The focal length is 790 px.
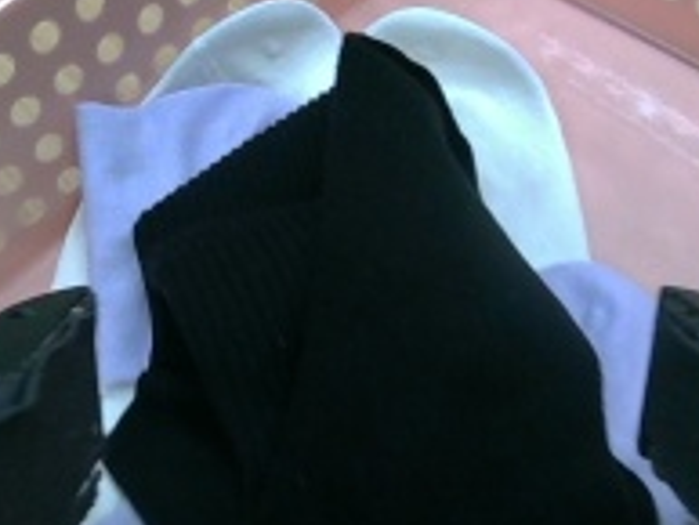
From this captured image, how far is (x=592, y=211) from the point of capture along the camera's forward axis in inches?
9.60

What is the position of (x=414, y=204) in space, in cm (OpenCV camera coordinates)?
(1.5, -1.3, 18.6)

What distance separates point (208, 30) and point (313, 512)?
0.15 meters

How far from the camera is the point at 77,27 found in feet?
0.69

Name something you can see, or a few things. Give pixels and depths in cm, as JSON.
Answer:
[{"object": "black cloth", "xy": [360, 454], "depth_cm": 16.7}]

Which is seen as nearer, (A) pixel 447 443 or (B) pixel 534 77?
(A) pixel 447 443

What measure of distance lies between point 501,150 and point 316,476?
12.9 centimetres

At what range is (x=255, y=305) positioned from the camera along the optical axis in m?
0.18

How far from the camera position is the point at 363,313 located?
0.17 metres

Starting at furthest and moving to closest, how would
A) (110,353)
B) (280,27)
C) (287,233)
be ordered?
(280,27), (110,353), (287,233)

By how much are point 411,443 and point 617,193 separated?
4.71 inches

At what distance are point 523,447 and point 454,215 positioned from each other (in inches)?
2.15

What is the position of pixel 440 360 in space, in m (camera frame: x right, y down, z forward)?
(0.020, 0.022, 0.173)

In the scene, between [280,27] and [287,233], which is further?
[280,27]

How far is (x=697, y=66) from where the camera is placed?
10.54 inches

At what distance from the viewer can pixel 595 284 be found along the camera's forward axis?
0.22 m

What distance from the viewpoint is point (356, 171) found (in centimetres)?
18.9

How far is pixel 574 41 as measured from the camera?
27.8 centimetres
